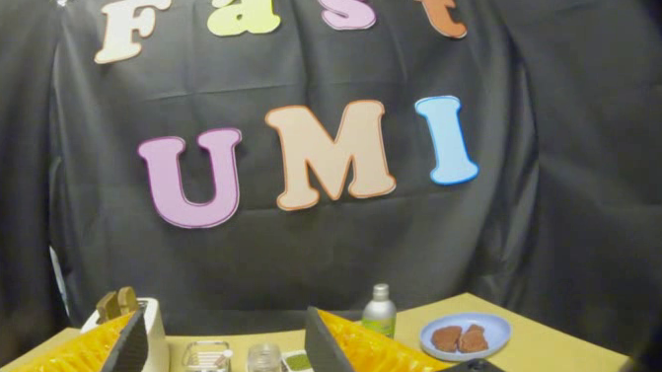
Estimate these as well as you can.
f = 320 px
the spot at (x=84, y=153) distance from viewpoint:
0.74m
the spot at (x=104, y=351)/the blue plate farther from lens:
The blue plate
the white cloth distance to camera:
No white cloth in view
